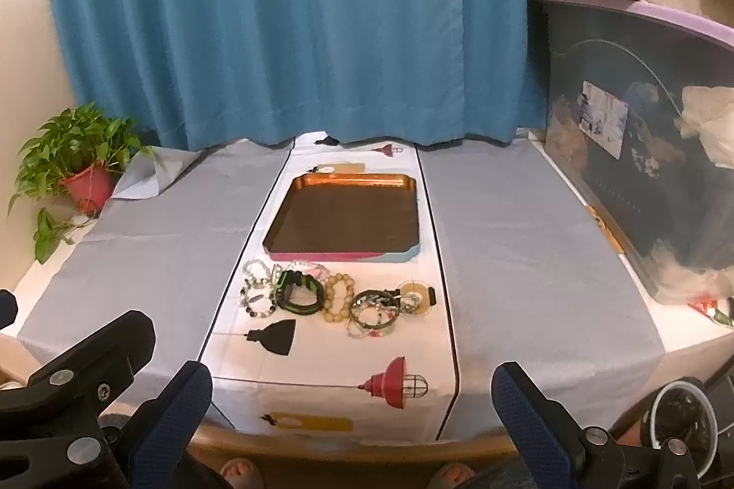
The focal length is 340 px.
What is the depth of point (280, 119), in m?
0.804
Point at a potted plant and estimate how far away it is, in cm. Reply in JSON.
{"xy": [82, 152], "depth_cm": 62.0}
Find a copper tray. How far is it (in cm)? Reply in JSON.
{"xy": [332, 216], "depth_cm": 61.5}
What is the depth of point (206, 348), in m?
0.417
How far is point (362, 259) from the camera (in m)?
0.516
